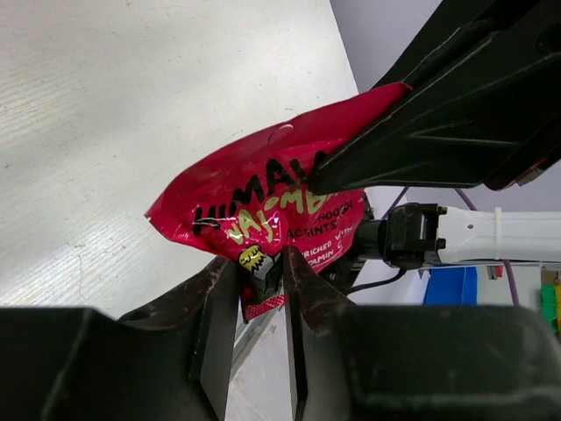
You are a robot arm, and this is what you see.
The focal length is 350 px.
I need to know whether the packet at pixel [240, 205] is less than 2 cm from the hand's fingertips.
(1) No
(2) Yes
(1) No
